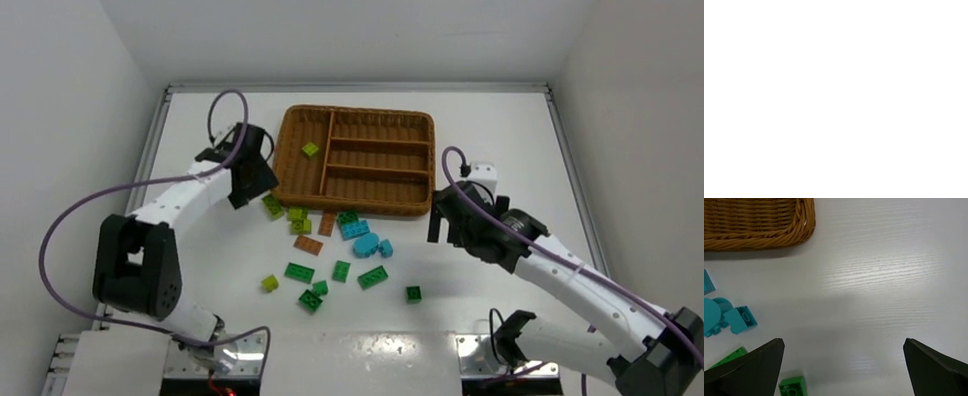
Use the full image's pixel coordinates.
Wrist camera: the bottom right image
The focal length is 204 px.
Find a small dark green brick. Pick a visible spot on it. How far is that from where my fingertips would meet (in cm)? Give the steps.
Where the fingertips would meet: at (843, 342), depth ≈ 14.9 cm
Small dark green brick: at (792, 389), depth ≈ 28.2 cm
Forward = object depth - fingertip depth = 28.2 - 14.9 = 13.3 cm
Right of the fingertips ≈ -7.3 cm
Down from the fingertips ≈ 8.6 cm
Straight-line distance = √(forward² + right² + down²) = √(13.3² + (-7.3)² + 8.6²) = 17.4 cm
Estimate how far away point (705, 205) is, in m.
0.27
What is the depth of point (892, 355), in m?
0.30
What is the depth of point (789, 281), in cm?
28.4
